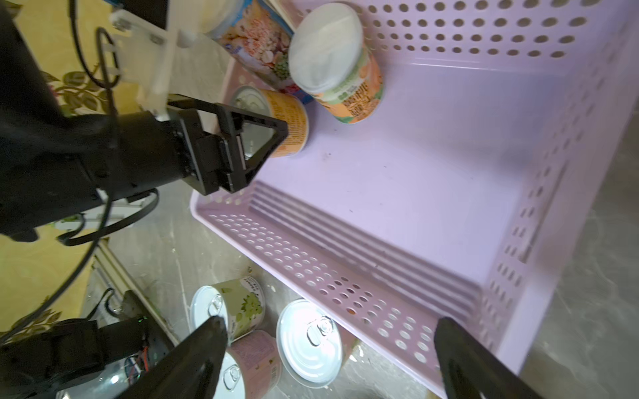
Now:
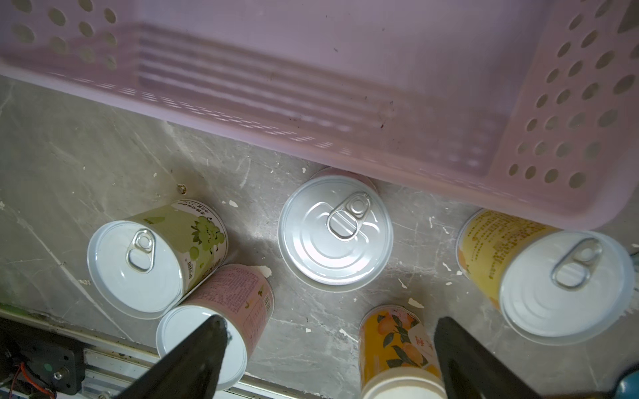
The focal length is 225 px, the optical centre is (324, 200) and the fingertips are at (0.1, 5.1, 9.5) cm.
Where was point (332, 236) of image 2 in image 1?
[307, 341]
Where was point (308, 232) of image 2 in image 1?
[295, 331]
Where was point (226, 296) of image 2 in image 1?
[247, 354]
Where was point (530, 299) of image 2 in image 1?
out of view
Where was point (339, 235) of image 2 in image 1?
[311, 341]
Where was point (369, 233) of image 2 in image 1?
[328, 349]
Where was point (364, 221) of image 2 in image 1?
[327, 339]
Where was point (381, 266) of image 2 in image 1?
[332, 379]
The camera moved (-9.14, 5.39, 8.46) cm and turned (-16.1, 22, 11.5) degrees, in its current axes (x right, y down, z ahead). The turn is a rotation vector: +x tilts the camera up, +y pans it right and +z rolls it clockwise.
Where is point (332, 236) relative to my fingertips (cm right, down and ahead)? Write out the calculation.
Match in image 1: (307, 341)
Lens distortion: small
Corrected for the turn = (307, 341) rotated by (16.1, -22, -11.5) degrees = (244, 280)
Shift in x = 244 - 332 = -88 px
Pixels from centre = 244 - 324 = -80 px
Depth = (focal length * move right - pixels from centre * move ahead) / shift = (225 * (-9.14) - (-80) * 8.46) / (-88) = (-2056.5 - (-676.8)) / (-88) = -1379.7 / (-88) = 15.7 cm
Right of the camera = (x - centre x) * depth / focal length = (332 - 324) * 15.7 / 225 = 0.6 cm
Down from the camera = (y - centre y) * depth / focal length = (236 - 200) * 15.7 / 225 = 2.5 cm
From the fingertips = (right, down, depth) - fingertips = (0.6, 2.5, 15.7) - (0.1, 5.1, 9.5) = (0.5, -2.6, 6.2) cm
Would the fingertips close on that exact spot? no
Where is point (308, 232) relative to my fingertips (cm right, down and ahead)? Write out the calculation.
Match in image 1: (295, 331)
Lens distortion: small
Corrected for the turn = (295, 331) rotated by (16.1, -22, -11.5) degrees = (229, 277)
Shift in x = 229 - 308 = -79 px
Pixels from centre = 229 - 324 = -95 px
Depth = (focal length * move right - pixels from centre * move ahead) / shift = (225 * (-9.14) - (-95) * 8.46) / (-79) = (-2056.5 - (-803.7)) / (-79) = -1252.8 / (-79) = 15.9 cm
Right of the camera = (x - centre x) * depth / focal length = (308 - 324) * 15.9 / 225 = -1.1 cm
Down from the camera = (y - centre y) * depth / focal length = (232 - 200) * 15.9 / 225 = 2.3 cm
From the fingertips = (right, down, depth) - fingertips = (-1.1, 2.3, 15.9) - (0.1, 5.1, 9.5) = (-1.2, -2.8, 6.4) cm
Would the fingertips close on that exact spot? no
